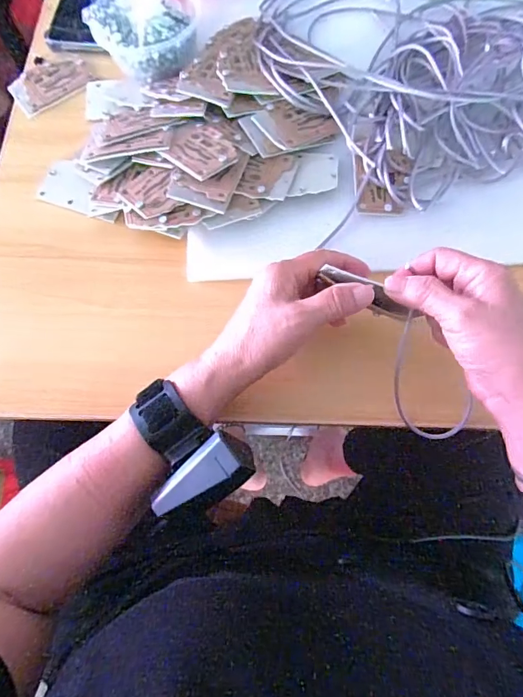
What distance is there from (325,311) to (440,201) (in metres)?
0.194

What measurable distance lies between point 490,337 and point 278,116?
0.943 feet

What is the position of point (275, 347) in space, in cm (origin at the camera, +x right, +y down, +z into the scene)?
(1.0, -0.1, 28.4)

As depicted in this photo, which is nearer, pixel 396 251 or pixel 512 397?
pixel 512 397

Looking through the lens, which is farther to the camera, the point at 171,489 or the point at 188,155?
the point at 188,155

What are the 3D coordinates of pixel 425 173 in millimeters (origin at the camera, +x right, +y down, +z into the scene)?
(152, -163, 390)

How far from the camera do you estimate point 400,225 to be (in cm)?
38.0

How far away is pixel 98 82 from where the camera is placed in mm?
455

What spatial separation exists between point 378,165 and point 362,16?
0.217 metres

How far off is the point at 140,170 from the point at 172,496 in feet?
0.956

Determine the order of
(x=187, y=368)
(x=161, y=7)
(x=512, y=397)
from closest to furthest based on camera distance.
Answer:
1. (x=512, y=397)
2. (x=187, y=368)
3. (x=161, y=7)

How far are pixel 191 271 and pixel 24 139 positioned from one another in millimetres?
237

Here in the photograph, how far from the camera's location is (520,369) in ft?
0.823

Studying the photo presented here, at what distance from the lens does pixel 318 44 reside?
0.455 metres

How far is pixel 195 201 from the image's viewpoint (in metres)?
0.355

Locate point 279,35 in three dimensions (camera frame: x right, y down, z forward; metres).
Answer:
(0.020, -0.332, 0.444)

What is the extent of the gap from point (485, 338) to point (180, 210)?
26.2 centimetres

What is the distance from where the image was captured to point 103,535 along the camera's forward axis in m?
0.298

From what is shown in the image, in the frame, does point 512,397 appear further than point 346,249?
No

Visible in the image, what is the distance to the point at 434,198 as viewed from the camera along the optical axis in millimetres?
382

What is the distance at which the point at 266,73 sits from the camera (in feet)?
1.343

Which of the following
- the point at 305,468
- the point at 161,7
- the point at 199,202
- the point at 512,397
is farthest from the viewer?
the point at 305,468

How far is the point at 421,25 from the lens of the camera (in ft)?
1.467
